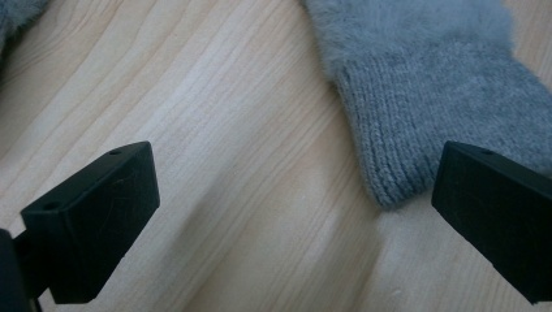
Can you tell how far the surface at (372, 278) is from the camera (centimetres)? 11.2 cm.
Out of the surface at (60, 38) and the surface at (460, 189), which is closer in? The surface at (460, 189).
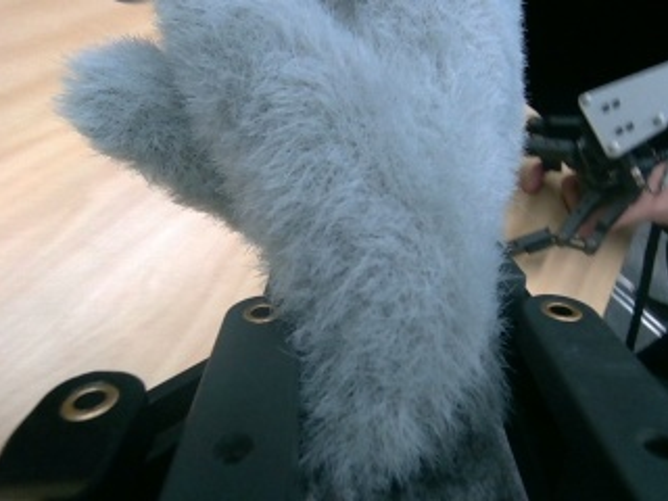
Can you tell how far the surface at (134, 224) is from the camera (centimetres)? 30.2 cm.
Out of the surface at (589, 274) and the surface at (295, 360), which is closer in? The surface at (295, 360).
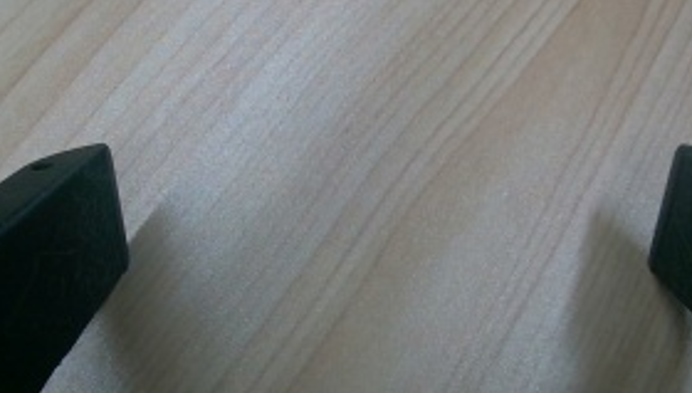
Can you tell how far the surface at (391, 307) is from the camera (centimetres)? 9.4 cm.
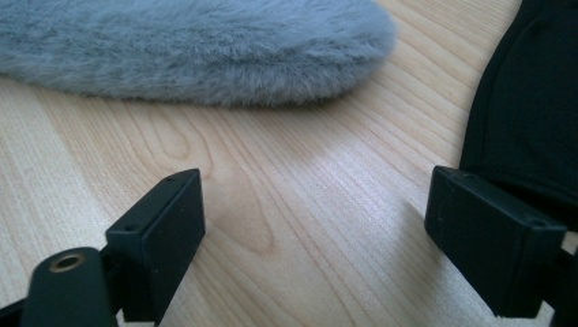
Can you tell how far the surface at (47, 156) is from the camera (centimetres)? 11.7 cm.
